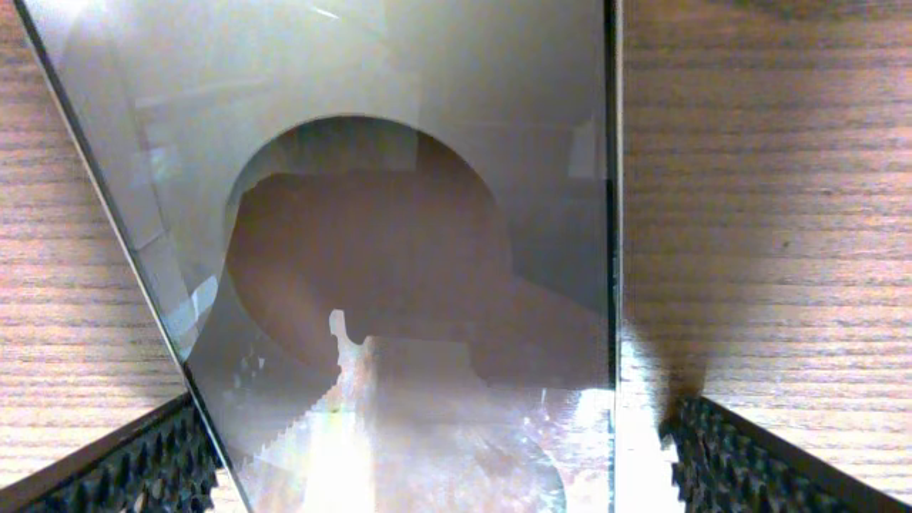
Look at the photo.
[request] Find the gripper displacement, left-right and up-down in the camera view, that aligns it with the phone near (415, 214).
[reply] 0.2 inches to the left and 1.9 inches up should do it.
